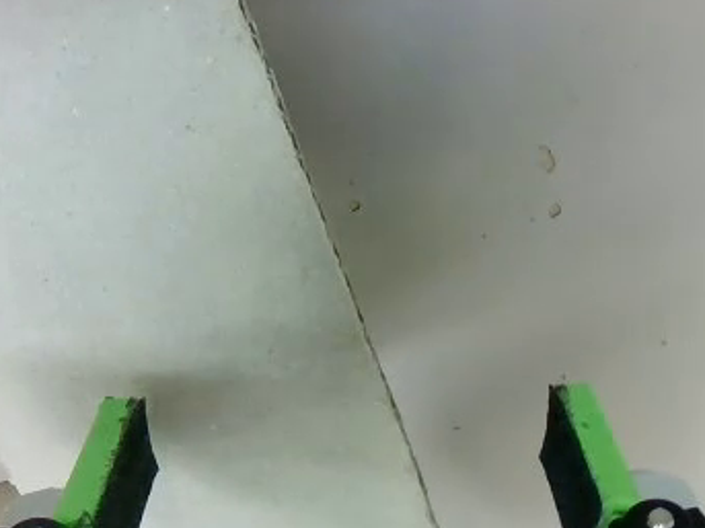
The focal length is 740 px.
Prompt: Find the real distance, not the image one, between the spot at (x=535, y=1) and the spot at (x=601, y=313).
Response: 13.6 centimeters

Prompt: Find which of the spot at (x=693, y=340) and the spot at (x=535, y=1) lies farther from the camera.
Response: The spot at (x=693, y=340)

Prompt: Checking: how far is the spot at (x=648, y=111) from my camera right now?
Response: 27.9 centimeters

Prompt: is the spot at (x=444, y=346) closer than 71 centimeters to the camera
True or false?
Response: True

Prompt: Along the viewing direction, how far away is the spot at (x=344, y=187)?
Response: 27.9 centimeters

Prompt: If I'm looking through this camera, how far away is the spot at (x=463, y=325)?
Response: 30.6 centimeters

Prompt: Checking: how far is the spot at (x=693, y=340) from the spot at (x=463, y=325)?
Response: 11.6 centimeters

